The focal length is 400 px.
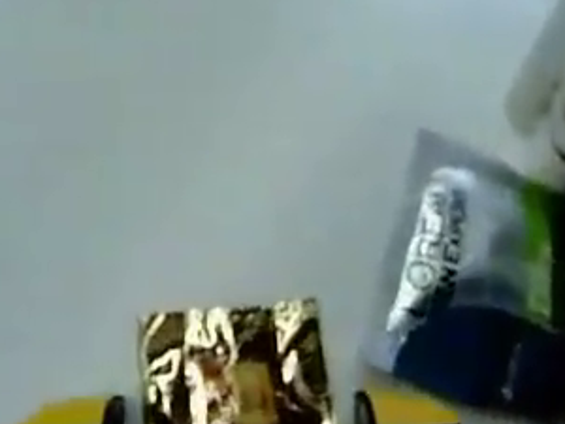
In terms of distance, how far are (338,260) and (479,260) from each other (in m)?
0.06

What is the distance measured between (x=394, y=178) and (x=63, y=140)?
0.15 meters

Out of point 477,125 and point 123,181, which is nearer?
point 123,181

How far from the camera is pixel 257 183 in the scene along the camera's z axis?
0.541 ft

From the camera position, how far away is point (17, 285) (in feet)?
0.42

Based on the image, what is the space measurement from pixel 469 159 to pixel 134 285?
0.17m

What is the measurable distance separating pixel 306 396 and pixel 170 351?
48mm

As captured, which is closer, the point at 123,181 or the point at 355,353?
the point at 355,353

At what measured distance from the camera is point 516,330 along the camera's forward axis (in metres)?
0.14

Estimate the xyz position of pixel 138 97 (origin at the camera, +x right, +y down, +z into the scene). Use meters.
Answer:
(-0.071, -0.059, 0.186)

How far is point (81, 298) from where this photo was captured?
13.1cm

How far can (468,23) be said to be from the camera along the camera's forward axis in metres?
0.27

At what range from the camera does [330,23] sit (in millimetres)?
236

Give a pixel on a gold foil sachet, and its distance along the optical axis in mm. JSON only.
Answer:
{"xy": [238, 396], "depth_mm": 120}

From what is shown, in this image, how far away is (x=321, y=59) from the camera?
0.21 metres

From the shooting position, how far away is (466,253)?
0.15m

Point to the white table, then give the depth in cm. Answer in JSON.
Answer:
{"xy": [55, 102], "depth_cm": 18.1}

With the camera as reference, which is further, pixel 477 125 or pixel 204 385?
pixel 477 125

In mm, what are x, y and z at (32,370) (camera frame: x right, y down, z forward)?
(-87, 57, 114)
